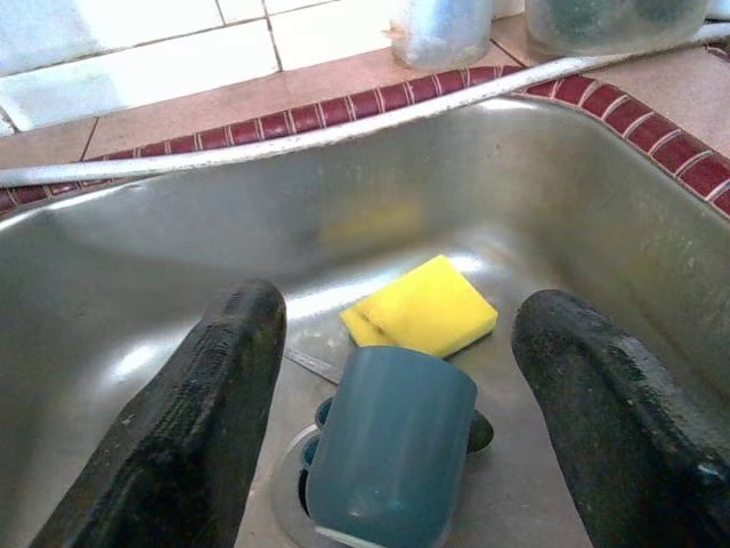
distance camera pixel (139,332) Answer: That's 13.6 in.
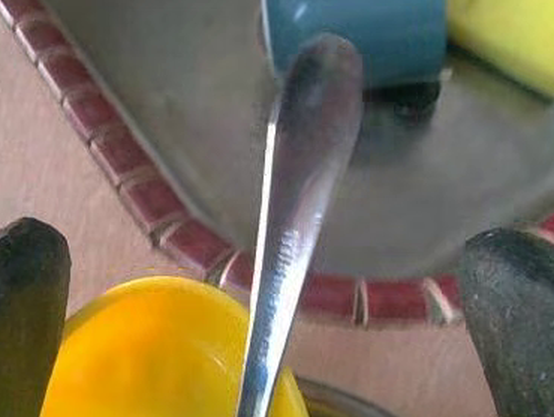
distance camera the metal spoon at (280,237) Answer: That's 4.1 in.
